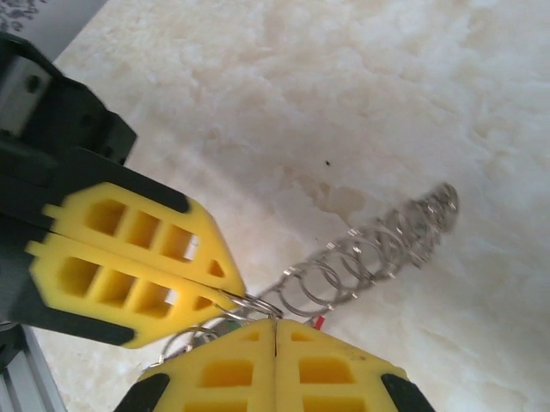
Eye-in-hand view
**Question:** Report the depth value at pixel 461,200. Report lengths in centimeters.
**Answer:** About 22.4 cm.

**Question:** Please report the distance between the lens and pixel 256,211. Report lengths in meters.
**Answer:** Roughly 0.282 m.

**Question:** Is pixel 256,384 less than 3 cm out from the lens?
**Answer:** no

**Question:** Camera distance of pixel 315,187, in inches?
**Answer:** 10.6 in from the camera.

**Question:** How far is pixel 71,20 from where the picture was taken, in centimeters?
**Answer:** 55.4 cm, roughly.

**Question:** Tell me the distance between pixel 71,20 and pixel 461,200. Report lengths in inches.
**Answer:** Somewhere around 25.4 in.

